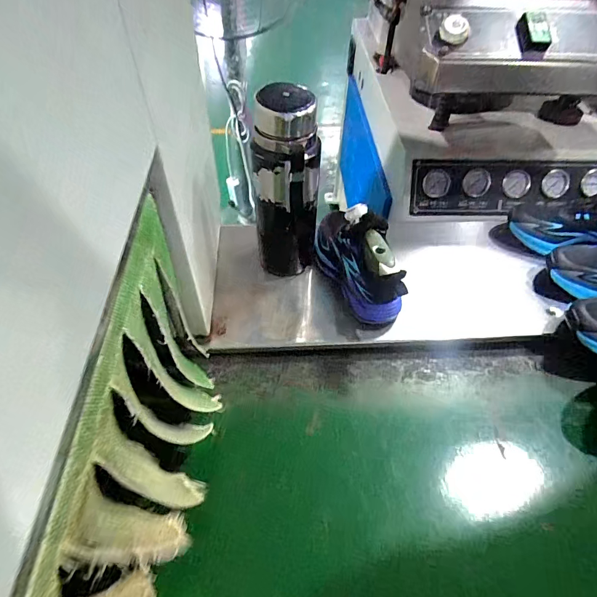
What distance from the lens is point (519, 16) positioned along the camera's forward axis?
52.8cm

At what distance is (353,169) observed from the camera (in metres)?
1.54

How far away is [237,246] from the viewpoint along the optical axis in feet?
2.01

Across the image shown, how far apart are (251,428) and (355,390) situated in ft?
0.44

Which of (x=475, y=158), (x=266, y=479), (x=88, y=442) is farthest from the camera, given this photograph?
(x=475, y=158)

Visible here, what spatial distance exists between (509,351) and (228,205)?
1252mm

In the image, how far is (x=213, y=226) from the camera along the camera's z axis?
560 millimetres

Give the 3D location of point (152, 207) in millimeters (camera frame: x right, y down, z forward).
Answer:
(-123, -77, 330)

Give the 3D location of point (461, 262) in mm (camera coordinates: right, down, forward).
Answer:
(283, -62, 675)

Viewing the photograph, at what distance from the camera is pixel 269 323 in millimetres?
522

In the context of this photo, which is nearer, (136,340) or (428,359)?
(136,340)

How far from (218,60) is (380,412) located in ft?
3.83

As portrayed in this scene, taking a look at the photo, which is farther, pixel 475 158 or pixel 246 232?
pixel 475 158

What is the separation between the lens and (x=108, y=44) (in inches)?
11.79

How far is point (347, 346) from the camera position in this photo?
507 millimetres

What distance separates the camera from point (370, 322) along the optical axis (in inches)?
20.32

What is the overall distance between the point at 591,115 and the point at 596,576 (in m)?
0.86

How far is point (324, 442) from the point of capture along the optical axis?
44.4 centimetres

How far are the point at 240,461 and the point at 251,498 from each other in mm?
40

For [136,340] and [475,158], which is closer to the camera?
[136,340]

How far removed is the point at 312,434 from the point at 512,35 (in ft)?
1.95

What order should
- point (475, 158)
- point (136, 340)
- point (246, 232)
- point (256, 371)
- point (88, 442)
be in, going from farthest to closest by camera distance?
point (475, 158) > point (246, 232) > point (256, 371) > point (136, 340) > point (88, 442)

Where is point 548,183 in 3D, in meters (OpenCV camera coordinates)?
(0.493, -0.227, 0.770)
